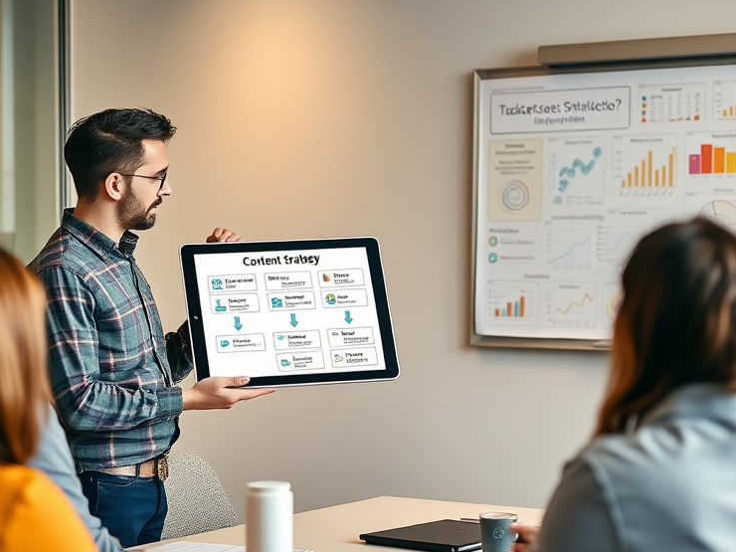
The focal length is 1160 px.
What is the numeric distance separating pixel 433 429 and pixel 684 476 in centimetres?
282

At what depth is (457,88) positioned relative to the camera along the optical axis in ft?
13.4

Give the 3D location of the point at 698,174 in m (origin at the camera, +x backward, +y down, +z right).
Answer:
(-3.69, -0.32, 1.05)

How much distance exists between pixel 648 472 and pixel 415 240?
9.42ft

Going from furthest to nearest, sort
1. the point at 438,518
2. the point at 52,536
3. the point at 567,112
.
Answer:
the point at 567,112 > the point at 438,518 > the point at 52,536

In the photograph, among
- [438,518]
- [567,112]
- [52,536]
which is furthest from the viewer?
[567,112]

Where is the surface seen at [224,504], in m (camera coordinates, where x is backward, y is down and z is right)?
(-3.41, 0.67, -0.42)

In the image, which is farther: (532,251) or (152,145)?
(532,251)

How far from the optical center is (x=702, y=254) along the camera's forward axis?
138cm

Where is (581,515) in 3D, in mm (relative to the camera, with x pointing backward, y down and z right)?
(-1321, 274, 244)

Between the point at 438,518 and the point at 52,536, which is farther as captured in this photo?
the point at 438,518

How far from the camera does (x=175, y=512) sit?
3174mm

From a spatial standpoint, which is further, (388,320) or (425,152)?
(425,152)

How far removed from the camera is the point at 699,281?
1364 mm

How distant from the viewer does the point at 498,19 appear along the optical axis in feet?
13.1

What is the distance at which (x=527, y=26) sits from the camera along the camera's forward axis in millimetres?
3956

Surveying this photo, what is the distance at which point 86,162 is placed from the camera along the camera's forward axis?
308cm

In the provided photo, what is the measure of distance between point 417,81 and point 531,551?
2.96 m

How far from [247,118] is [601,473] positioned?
337 centimetres

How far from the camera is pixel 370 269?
3126 millimetres

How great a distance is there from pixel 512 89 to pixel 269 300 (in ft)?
4.54

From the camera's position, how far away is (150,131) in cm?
317

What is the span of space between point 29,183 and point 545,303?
7.10 feet
